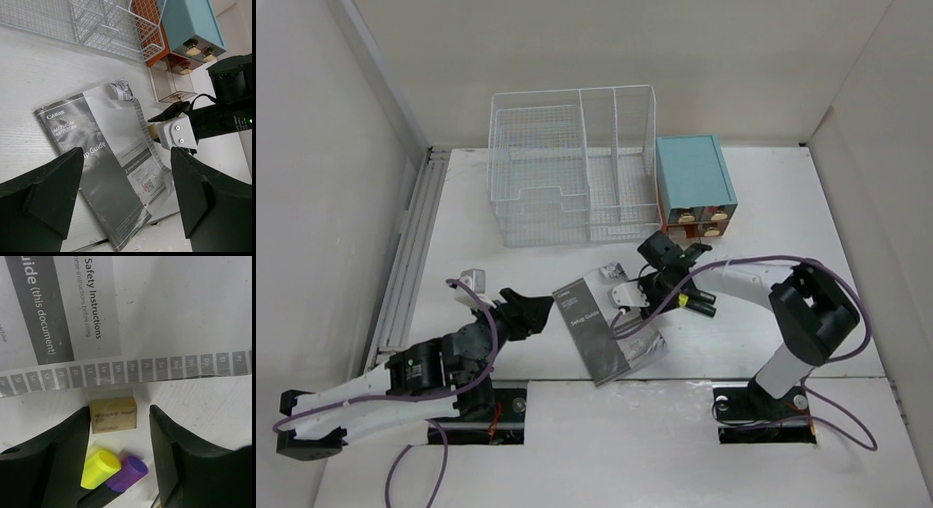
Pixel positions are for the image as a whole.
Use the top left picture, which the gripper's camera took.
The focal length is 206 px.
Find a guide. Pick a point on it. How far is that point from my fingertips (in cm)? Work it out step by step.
Where the fingertips would meet: at (125, 151), depth ≈ 14.9 cm
Guide: at (106, 163), depth ≈ 35.7 cm
Ahead = object depth - fingertip depth = 35.7 - 14.9 = 20.8 cm
Right of the fingertips ≈ -4.2 cm
Down from the fingertips ≈ 4.3 cm
Total distance = √(ahead² + right² + down²) = √(20.8² + (-4.2)² + 4.3²) = 21.7 cm
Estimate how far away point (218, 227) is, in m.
0.07
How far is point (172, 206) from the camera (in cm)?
44.8
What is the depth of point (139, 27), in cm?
54.8
